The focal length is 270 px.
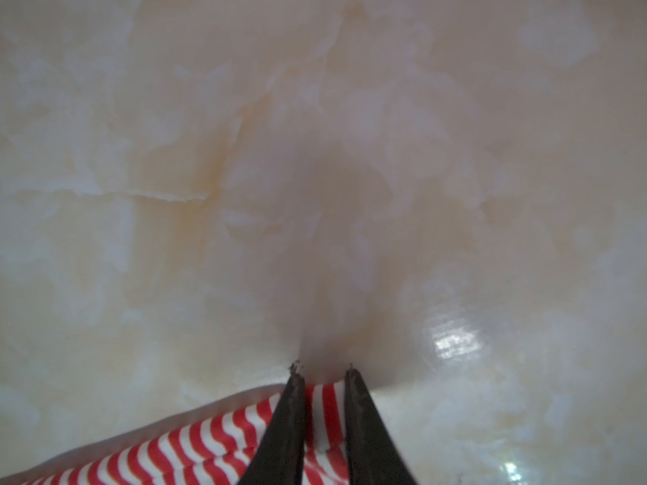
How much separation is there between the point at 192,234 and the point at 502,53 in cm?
10.9

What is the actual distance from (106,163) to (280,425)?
9.4 cm

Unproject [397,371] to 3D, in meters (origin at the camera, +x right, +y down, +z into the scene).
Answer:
(0.026, 0.043, 0.098)

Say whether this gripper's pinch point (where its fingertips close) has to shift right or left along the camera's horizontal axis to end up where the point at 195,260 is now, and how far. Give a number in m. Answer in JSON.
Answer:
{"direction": "left", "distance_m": 0.044}

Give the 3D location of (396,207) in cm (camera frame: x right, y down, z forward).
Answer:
(2.3, -1.1, 8.6)

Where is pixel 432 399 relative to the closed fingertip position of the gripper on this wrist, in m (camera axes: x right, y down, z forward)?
(0.040, 0.006, 0.003)

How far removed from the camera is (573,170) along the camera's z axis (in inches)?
3.15

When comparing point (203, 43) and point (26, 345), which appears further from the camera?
point (26, 345)

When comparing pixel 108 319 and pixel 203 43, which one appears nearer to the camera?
pixel 203 43

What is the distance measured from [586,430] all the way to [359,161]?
0.12 m

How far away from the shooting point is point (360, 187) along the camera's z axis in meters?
0.09

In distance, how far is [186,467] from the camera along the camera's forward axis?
108 millimetres

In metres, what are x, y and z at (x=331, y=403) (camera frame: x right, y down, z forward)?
(0.003, 0.051, 0.095)

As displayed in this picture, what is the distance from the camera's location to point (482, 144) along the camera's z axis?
0.264 feet

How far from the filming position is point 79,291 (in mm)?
102

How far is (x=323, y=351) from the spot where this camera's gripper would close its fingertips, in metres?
0.01

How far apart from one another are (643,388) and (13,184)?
0.23 meters

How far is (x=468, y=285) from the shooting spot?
0.09 metres

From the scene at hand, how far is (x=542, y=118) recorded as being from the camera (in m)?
0.08

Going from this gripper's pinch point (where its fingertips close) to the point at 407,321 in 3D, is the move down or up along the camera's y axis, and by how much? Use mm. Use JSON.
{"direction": "up", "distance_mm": 22}

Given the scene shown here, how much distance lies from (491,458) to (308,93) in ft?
0.45

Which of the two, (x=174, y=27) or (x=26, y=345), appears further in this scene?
(x=26, y=345)

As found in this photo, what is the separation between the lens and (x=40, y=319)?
105 mm

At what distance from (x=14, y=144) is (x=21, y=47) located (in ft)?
0.10

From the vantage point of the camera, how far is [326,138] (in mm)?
84
